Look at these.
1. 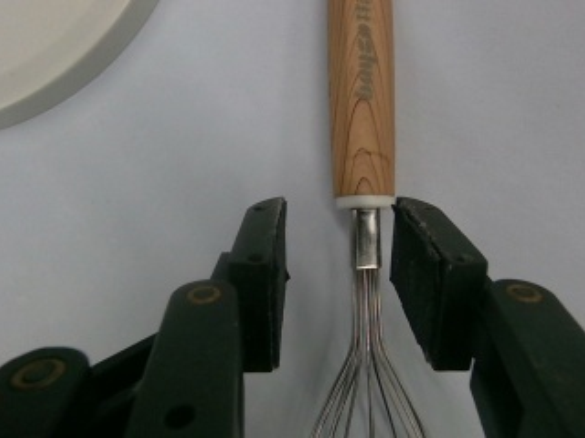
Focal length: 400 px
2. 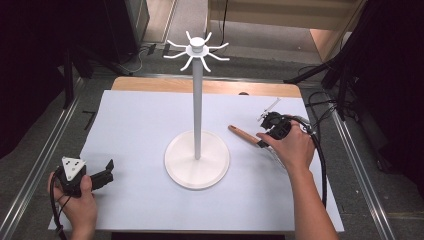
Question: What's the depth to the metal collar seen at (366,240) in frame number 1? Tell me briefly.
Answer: I'd estimate 4.6 in.

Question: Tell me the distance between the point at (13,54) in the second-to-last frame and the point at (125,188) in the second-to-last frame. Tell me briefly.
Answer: approx 2.3 in

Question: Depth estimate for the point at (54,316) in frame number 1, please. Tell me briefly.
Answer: It's about 6.3 in away.

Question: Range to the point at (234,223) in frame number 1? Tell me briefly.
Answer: Depth: 6.0 in.

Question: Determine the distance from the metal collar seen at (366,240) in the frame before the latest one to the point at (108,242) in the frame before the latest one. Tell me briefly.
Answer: Somewhere around 3.9 in.

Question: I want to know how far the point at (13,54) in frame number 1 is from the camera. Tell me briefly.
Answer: The point at (13,54) in frame number 1 sits about 5.7 in away.

